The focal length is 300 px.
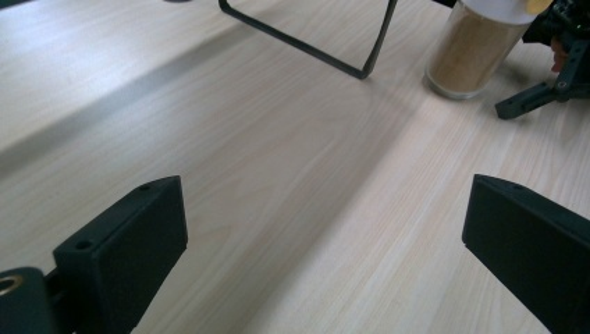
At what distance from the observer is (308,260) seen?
0.189 meters

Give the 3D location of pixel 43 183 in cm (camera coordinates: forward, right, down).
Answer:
(20.5, -17.2, 1.1)

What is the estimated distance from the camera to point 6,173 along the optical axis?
0.206m

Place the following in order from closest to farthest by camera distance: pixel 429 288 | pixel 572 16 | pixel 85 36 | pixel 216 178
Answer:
pixel 429 288, pixel 216 178, pixel 572 16, pixel 85 36

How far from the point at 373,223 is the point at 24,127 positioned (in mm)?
274

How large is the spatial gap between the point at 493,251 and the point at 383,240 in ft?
0.390

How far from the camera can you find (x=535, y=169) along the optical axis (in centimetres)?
25.4

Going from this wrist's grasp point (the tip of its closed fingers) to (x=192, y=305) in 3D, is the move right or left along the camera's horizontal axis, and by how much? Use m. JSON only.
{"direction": "left", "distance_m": 0.067}

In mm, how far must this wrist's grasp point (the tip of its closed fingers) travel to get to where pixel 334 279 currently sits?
94

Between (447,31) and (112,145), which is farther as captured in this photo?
(447,31)

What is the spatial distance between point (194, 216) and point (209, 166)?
0.138 feet

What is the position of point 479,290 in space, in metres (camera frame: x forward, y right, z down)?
(0.187, 0.115, 0.077)

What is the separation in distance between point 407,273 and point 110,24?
0.379 metres

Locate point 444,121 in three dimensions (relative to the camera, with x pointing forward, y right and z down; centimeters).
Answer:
(28.1, 13.9, -4.3)

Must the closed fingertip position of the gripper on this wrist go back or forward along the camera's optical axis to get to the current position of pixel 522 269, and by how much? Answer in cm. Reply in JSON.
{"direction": "back", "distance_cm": 3.7}

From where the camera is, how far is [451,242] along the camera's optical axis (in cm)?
20.6

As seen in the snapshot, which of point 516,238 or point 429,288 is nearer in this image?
point 516,238

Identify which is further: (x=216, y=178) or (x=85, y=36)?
(x=85, y=36)

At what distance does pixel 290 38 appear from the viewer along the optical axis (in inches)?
13.46

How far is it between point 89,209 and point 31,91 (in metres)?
0.143

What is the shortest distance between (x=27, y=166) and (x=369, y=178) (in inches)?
9.72

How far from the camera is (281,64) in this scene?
311mm

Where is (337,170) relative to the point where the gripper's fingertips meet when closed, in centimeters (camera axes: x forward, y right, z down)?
(12.1, 2.3, -0.5)

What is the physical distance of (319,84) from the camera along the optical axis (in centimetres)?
29.7

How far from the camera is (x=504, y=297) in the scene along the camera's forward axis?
18.5 cm

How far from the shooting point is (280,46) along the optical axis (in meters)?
0.332

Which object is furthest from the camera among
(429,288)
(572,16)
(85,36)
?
(85,36)
